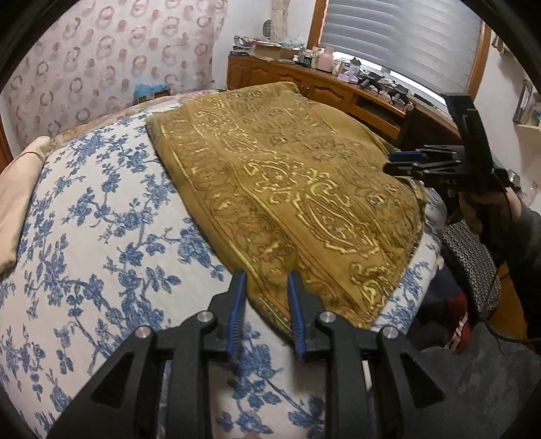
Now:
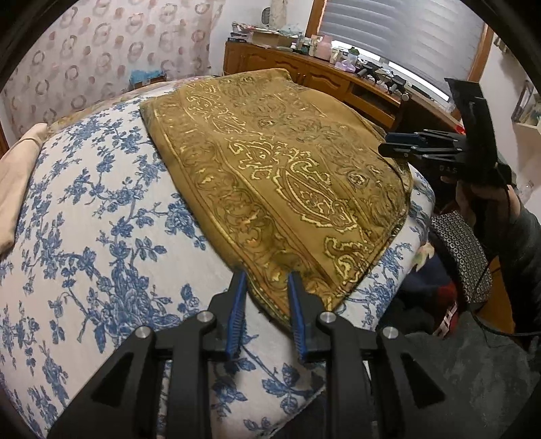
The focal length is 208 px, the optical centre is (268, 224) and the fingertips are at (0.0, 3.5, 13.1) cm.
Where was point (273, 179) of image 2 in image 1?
[293, 202]
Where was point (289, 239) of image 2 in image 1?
[313, 268]
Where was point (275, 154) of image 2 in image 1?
[292, 174]
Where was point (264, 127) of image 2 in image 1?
[277, 144]
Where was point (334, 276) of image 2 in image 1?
[361, 302]
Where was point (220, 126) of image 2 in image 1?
[232, 143]
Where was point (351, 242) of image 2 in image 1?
[375, 266]
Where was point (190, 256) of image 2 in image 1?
[207, 288]
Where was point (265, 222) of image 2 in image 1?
[287, 251]
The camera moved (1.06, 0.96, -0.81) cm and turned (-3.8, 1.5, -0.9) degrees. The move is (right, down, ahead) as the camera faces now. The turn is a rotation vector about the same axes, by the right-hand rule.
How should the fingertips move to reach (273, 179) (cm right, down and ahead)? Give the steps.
Match in image 1: (293, 202)
Lens distortion: small
Without the rotation = (293, 202) rotated by (3.8, -1.5, 0.9) degrees = (288, 188)
Shift in x = 288 - 273 = 15 px
Pixels from centre = 288 - 268 = 20 px
Depth = (focal length * move right - pixels from centre * move ahead) / shift = (208 * 1.06 - 20 * (-0.81)) / 15 = (220.48 - (-16.2)) / 15 = 236.68 / 15 = 15.8 cm
Right of the camera = (x - centre x) * depth / focal length = (273 - 268) * 15.8 / 208 = 0.4 cm
Down from the camera = (y - centre y) * depth / focal length = (179 - 224) * 15.8 / 208 = -3.4 cm
From the fingertips = (right, down, depth) - fingertips = (0.4, -3.4, 15.8) - (0.0, 3.5, 13.1) = (0.4, -6.9, 2.7) cm
Between the fingers? no
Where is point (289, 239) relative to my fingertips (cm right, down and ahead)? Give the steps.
Match in image 1: (313, 268)
Lens distortion: small
Without the rotation = (313, 268) rotated by (3.8, -1.5, 0.9) degrees = (306, 254)
Shift in x = 306 - 289 = 17 px
Pixels from centre = 306 - 268 = 38 px
Depth = (focal length * move right - pixels from centre * move ahead) / shift = (208 * 1.06 - 38 * (-0.81)) / 17 = (220.48 - (-30.78)) / 17 = 251.26 / 17 = 14.8 cm
Right of the camera = (x - centre x) * depth / focal length = (289 - 268) * 14.8 / 208 = 1.5 cm
Down from the camera = (y - centre y) * depth / focal length = (239 - 224) * 14.8 / 208 = 1.1 cm
From the fingertips = (right, down, depth) - fingertips = (1.5, 1.1, 14.8) - (0.0, 3.5, 13.1) = (1.5, -2.4, 1.7) cm
Between the fingers? no
